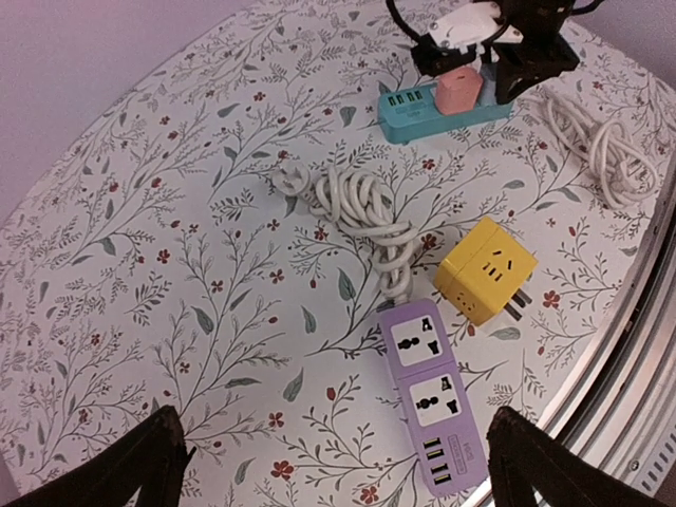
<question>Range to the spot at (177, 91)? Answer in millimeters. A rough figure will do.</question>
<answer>Roughly 470 millimeters.</answer>
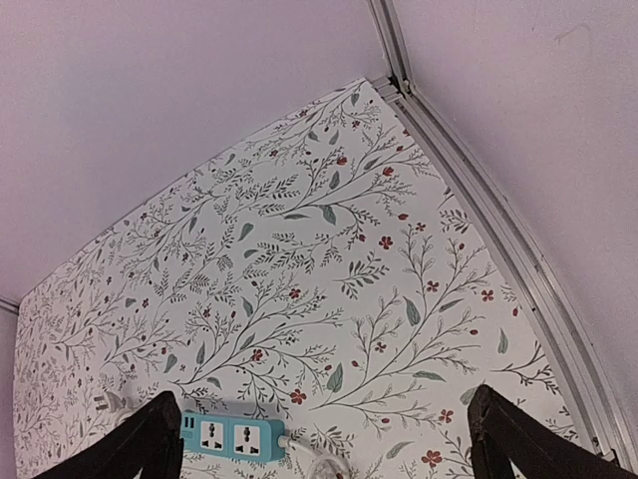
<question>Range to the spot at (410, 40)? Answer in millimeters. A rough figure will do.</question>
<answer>Roughly 457 millimeters.</answer>
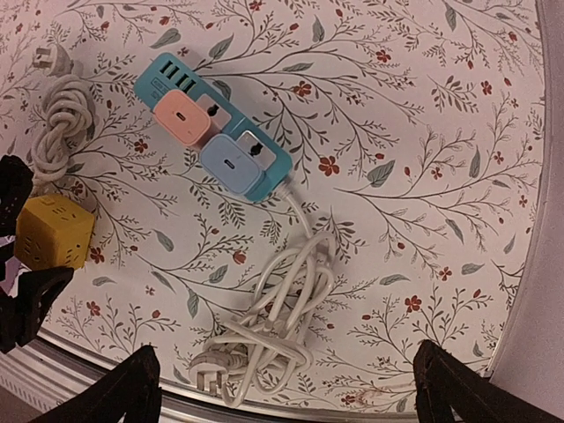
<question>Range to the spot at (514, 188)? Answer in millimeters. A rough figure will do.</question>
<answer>Roughly 271 millimeters.</answer>
